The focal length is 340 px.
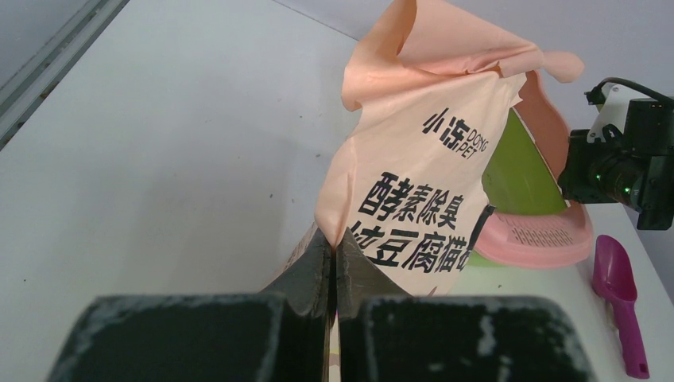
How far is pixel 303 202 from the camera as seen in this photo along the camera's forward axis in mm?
436

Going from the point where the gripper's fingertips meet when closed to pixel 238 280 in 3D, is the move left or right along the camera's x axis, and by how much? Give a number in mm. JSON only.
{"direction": "left", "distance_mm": 103}

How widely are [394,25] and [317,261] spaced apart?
77 millimetres

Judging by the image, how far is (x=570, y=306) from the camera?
553 millimetres

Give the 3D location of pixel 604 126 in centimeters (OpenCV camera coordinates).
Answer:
(32.7, -8.0, 41.6)

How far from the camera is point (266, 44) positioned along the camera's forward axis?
56.4 centimetres

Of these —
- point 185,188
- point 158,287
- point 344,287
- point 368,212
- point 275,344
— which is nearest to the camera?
point 275,344

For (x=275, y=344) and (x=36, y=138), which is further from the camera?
(x=36, y=138)

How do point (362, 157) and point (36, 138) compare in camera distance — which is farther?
point (36, 138)

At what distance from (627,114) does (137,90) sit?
0.558 meters

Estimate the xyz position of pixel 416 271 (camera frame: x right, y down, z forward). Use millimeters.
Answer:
(46, 47, 202)

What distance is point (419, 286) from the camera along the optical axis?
0.694 feet

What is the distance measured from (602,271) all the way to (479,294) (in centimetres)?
28.3

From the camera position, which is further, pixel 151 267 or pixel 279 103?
pixel 279 103

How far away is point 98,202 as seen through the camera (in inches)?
13.17

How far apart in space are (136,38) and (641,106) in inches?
23.62

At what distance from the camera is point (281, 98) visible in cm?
51.5

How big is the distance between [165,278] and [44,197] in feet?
0.440

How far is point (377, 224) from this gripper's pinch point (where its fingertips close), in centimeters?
2.2

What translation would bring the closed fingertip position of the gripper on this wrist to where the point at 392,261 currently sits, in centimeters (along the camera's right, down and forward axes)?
(3.1, 2.0, 3.7)

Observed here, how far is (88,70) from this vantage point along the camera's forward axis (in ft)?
1.319

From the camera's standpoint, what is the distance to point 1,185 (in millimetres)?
308

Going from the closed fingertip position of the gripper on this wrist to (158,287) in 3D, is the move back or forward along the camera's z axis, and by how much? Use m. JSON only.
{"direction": "forward", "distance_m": 0.170}

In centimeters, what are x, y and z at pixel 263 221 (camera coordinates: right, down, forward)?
(-8.8, 3.4, 40.0)

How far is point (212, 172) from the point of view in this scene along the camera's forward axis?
1.326 feet

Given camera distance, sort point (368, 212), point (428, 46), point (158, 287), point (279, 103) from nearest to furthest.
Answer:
point (428, 46) < point (368, 212) < point (158, 287) < point (279, 103)
